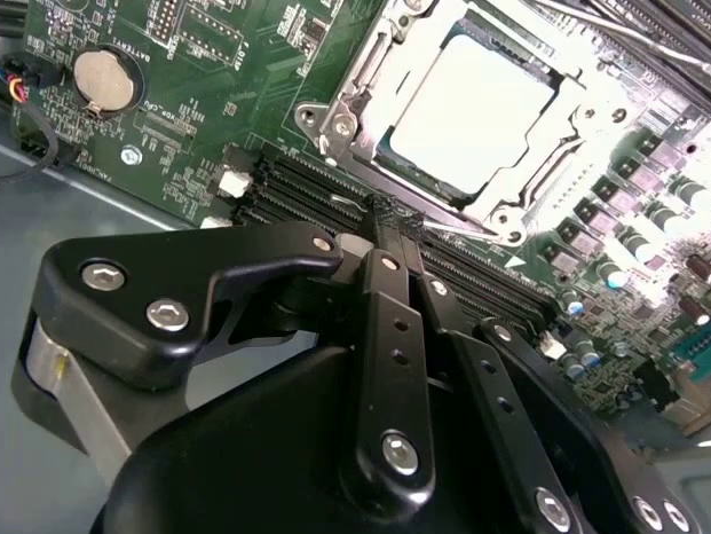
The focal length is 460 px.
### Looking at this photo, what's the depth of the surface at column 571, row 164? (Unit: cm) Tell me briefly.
Looks like 17 cm.

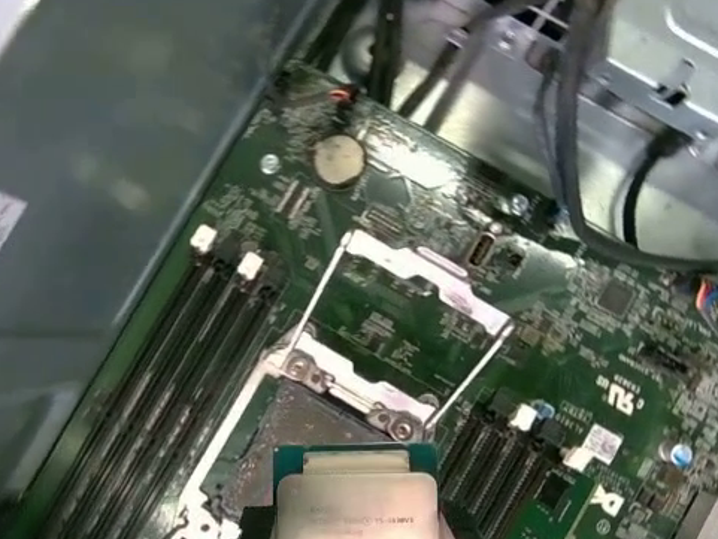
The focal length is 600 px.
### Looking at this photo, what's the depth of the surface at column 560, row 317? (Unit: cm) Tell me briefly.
Looks like 24 cm.

